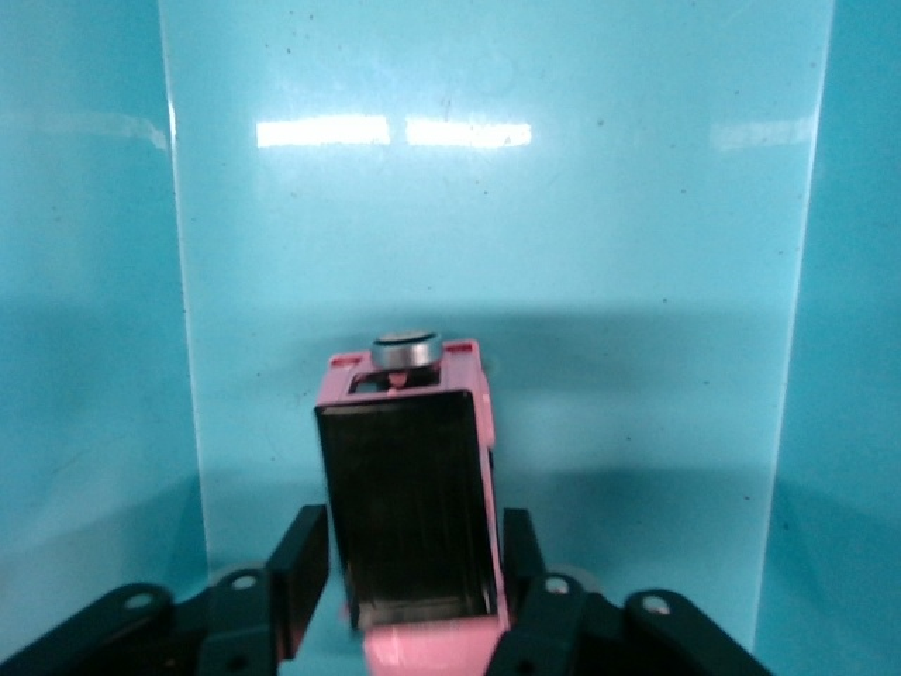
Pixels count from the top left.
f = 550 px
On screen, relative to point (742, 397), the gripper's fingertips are lower.
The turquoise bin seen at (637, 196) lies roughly 134 millimetres from the fingertips.
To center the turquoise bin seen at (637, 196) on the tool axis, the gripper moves 74 millimetres to the right and 106 millimetres up.
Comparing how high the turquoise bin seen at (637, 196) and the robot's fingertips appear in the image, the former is higher.
